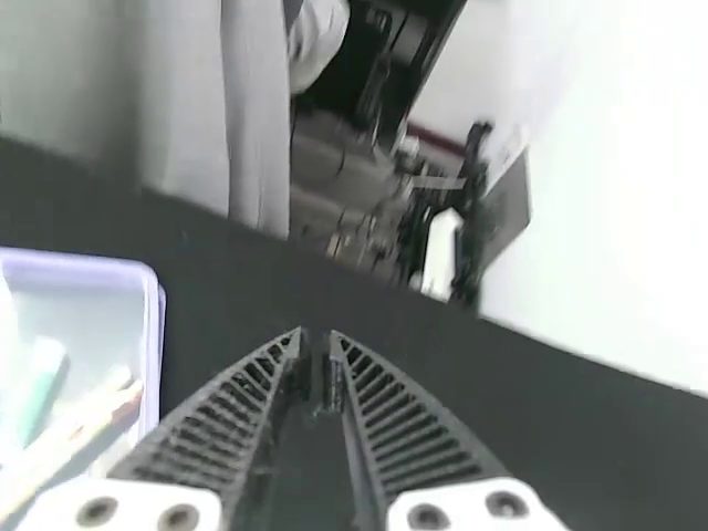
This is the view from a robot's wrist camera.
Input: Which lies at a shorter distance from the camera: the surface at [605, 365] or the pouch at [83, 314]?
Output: pouch at [83, 314]
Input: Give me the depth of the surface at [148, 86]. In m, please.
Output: 0.523
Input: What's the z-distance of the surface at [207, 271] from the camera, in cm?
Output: 43.5
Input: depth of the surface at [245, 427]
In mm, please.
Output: 94
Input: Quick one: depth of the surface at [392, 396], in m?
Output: 0.104
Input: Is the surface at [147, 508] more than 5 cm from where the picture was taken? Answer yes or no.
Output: Yes
